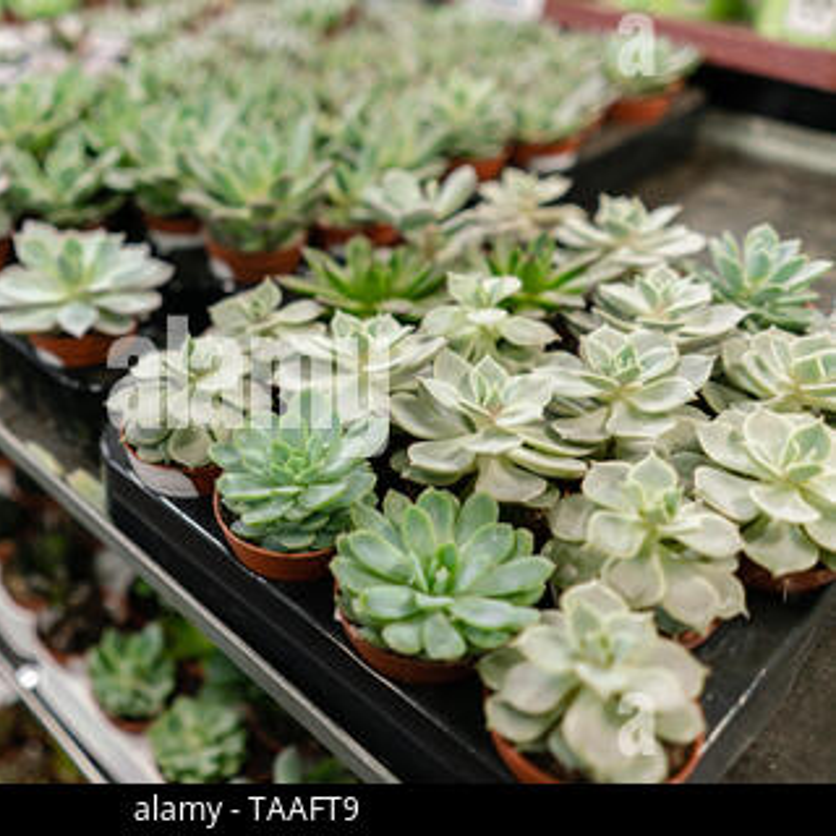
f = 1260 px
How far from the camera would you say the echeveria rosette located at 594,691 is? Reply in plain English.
Approximately 510 mm.

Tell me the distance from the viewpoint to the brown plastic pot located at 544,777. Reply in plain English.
Somewhere near 521 mm.

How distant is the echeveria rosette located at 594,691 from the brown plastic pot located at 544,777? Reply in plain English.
I'd say 44 mm.

